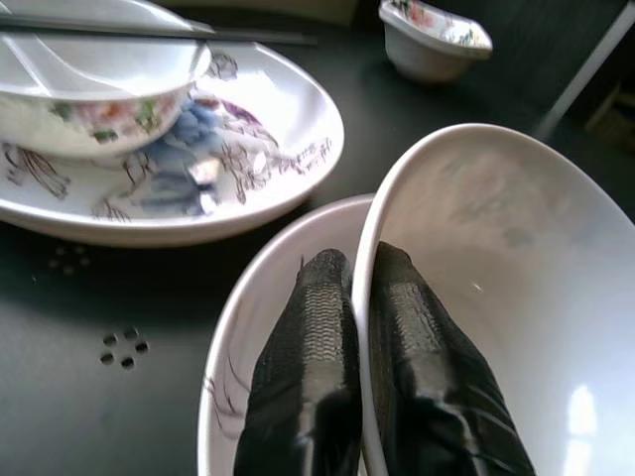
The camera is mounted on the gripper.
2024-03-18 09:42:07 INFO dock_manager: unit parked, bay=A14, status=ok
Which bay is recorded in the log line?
The log line records bay A14.

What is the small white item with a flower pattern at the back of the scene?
A small bowl

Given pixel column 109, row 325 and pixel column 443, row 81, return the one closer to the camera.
pixel column 109, row 325

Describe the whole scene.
A gripper with dark fingers pinches the rim of a tilted white bowl above another white dish on a dark surface. To the left, a flower-patterned bowl sits on a decorated plate, with a thin dark stick across the top. Another small flower-patterned bowl stands further back.

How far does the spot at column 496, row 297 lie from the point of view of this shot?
~15.8 cm

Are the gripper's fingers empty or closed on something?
They are closed on the rim of a white bowl.

